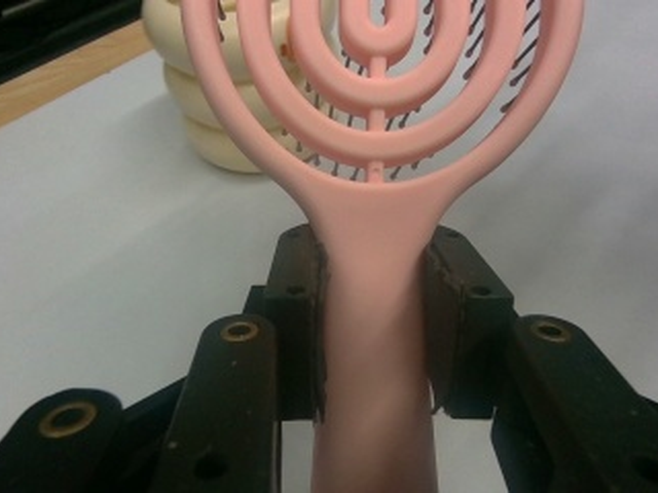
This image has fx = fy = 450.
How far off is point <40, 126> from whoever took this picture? 32.7 cm
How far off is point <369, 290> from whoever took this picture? 8.0 cm
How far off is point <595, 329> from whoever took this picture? 21.2 cm
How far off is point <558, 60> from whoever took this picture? 7.3 cm
